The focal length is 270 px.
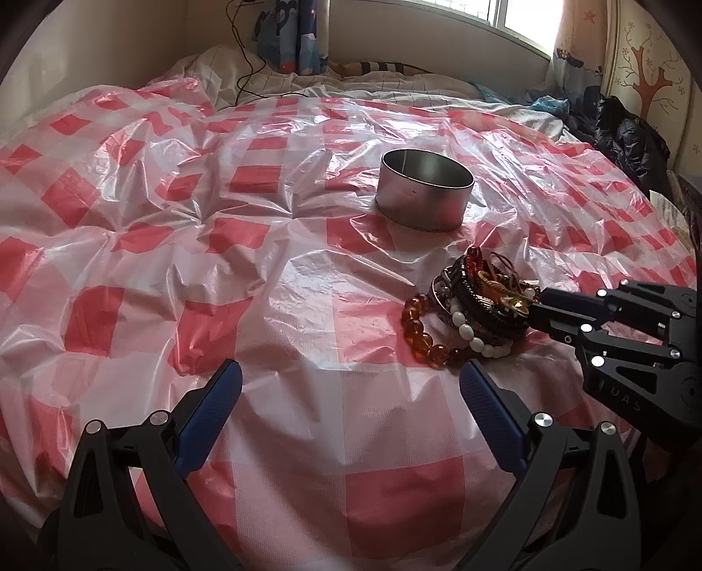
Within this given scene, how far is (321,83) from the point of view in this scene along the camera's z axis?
28.34 inches

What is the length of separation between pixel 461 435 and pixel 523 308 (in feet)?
0.29

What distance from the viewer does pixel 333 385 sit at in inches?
4.83

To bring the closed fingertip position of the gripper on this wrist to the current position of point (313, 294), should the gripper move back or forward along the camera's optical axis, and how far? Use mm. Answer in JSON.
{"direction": "forward", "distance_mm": 36}

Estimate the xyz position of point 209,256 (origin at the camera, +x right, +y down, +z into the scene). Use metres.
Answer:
(-0.115, -0.024, 0.202)

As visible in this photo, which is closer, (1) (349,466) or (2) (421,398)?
(1) (349,466)

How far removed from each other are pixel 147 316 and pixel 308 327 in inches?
4.59

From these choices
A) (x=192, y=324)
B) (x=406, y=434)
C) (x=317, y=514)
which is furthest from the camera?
(x=192, y=324)

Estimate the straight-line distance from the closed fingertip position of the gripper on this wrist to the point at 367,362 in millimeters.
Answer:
12

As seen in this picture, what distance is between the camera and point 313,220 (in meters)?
0.25

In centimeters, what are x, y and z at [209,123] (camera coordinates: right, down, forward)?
(-26.3, -30.8, 39.4)

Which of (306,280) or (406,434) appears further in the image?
(306,280)

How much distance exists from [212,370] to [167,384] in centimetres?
3.1

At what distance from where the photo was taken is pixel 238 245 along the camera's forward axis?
0.20m

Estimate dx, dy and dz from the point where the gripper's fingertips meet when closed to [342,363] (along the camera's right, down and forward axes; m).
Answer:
(-0.003, 0.004, 0.002)

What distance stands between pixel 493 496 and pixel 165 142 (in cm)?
49.9

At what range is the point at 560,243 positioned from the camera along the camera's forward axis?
10.58 inches

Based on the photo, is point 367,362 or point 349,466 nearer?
point 349,466

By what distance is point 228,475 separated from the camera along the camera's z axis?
91 mm

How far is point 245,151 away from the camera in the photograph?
32.6 cm

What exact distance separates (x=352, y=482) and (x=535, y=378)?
12.5 centimetres

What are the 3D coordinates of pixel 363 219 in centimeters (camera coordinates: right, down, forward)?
(1.3, -6.3, 25.0)

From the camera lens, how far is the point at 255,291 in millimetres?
171

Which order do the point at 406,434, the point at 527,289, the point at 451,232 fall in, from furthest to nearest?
the point at 451,232, the point at 527,289, the point at 406,434

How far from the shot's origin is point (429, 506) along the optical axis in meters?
0.09

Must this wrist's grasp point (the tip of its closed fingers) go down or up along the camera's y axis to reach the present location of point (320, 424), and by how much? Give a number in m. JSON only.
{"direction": "down", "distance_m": 0.028}

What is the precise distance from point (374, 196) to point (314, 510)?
0.28 m
